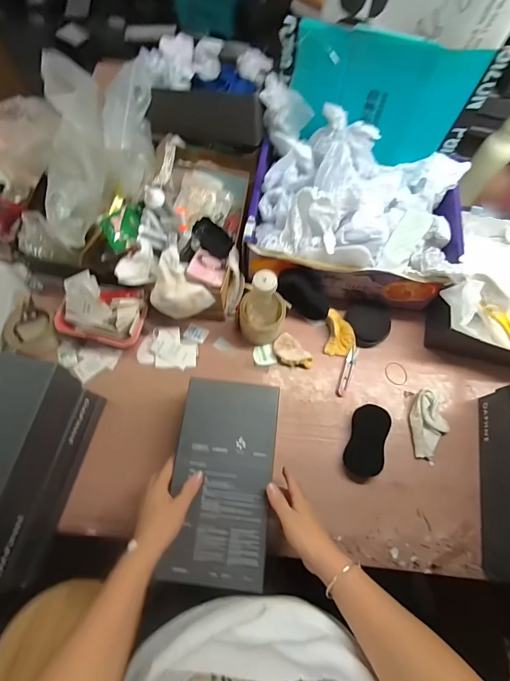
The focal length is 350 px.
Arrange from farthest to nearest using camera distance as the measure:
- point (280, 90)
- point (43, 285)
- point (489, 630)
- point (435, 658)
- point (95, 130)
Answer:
1. point (489, 630)
2. point (43, 285)
3. point (280, 90)
4. point (95, 130)
5. point (435, 658)

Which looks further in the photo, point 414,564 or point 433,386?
point 433,386

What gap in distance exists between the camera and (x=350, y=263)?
2.036ft

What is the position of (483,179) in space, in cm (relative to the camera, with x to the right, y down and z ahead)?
(49.2, -34.5, 74.8)

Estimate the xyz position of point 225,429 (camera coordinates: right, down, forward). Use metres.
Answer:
(-0.046, 0.141, 0.556)

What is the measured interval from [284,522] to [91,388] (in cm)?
42.9

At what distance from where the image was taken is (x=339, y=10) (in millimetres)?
526

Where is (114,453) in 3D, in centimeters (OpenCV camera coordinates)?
(-25.2, 20.2, 62.5)

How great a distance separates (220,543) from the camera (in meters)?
0.502

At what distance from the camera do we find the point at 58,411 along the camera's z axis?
527 mm

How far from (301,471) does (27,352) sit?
57.9 centimetres

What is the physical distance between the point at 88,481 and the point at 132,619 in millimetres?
269

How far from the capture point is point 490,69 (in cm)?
55.2

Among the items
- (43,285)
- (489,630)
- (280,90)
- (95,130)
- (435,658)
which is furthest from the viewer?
(489,630)

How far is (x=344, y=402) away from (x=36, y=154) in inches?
30.23

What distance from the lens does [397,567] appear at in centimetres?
57.4

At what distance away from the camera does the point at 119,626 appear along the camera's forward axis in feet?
1.221

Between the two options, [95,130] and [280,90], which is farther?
[280,90]

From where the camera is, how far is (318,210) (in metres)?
0.599

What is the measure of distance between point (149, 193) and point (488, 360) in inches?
27.79

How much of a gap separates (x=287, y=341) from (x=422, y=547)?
1.390 feet

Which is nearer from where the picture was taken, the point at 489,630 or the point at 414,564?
the point at 414,564

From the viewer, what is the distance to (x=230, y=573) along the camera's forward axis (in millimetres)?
489
